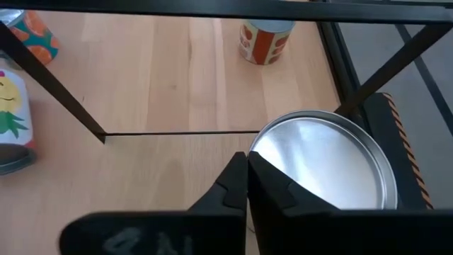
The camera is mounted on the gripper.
Query: What's the remaining forward stroke to the green-red-white labelled can @ (18,156)? Use inches. No need to be exact. Answer in JSON.
Result: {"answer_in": 4}
Query: Do you need to move left to be aligned with the green-red-white labelled can @ (18,156)? Answer in JSON.
Result: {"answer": true}
